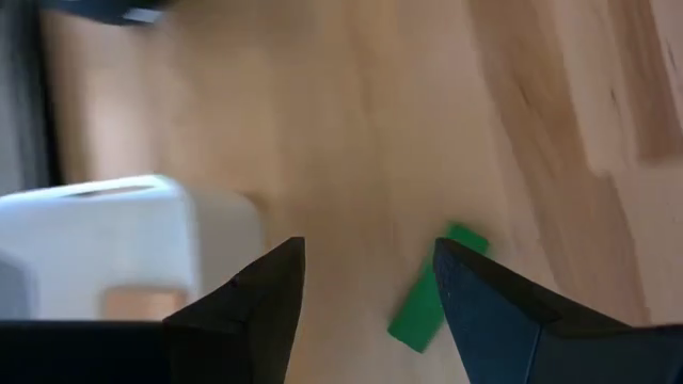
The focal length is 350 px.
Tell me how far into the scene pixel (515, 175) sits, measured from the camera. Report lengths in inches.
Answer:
Looks like 7.7 in.
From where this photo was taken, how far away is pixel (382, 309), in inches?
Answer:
I'd estimate 8.4 in.
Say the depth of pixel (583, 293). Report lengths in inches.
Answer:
7.3 in.
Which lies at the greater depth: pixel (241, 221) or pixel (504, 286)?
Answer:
Pixel (241, 221) is further away.
